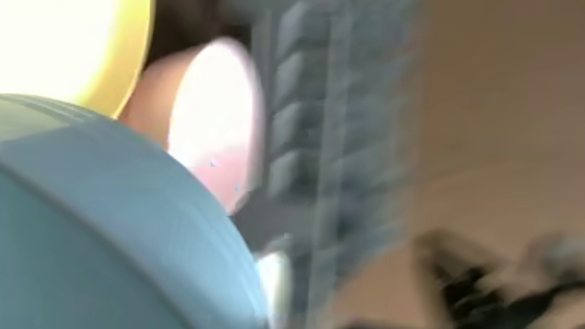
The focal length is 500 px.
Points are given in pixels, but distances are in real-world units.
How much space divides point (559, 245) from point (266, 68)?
0.29m

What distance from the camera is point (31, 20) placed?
23.3 centimetres

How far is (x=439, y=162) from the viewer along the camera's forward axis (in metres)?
0.98

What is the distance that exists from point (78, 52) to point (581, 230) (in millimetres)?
932

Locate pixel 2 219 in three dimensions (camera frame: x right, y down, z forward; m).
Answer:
(-0.070, 0.013, 0.114)

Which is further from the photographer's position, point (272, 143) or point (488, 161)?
point (488, 161)

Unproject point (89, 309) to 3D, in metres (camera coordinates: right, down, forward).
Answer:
(-0.053, 0.038, 0.124)

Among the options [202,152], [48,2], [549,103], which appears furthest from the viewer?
[549,103]

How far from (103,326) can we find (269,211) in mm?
299

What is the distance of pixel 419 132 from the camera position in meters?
0.98

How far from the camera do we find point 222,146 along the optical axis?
0.36 metres

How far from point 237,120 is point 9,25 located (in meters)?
0.18

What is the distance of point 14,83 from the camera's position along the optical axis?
0.23 meters

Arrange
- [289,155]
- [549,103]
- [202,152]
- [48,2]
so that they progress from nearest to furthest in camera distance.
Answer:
[48,2], [202,152], [289,155], [549,103]

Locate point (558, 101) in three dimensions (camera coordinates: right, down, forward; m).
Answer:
(0.467, -0.109, 0.908)

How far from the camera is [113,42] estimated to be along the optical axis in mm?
277

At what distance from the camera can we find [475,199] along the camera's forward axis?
96.3 cm

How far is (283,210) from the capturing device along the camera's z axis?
1.372 ft

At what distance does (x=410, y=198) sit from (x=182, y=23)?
2.412 ft

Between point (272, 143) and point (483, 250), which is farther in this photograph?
point (483, 250)

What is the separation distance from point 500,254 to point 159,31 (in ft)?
2.75

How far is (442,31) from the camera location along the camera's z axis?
95.4 centimetres
